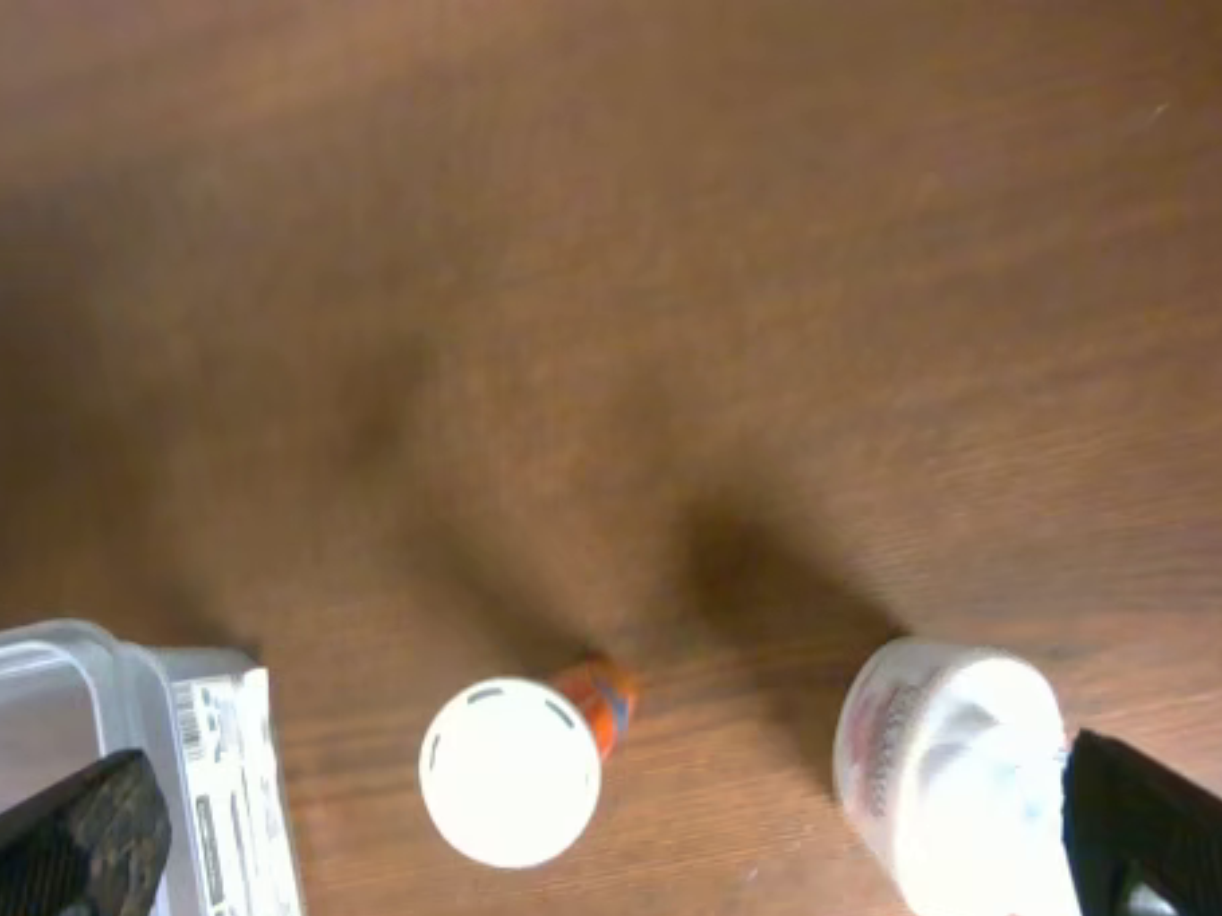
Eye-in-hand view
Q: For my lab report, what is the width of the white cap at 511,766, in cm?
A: Approx. 3.4 centimetres.
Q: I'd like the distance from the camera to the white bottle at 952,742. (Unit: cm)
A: Approx. 18.7 centimetres.
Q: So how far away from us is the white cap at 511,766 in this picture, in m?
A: Approx. 0.163 metres.
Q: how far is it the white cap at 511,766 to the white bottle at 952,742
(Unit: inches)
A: Approx. 3.8 inches.
